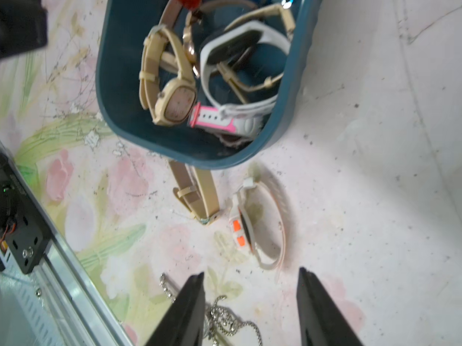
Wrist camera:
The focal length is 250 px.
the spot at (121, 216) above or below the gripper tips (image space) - Above.
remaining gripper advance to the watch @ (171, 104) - 11.4 cm.
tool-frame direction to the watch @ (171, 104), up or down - Up.
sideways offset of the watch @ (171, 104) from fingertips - Left 5.8 cm.
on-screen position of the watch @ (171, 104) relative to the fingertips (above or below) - Above.
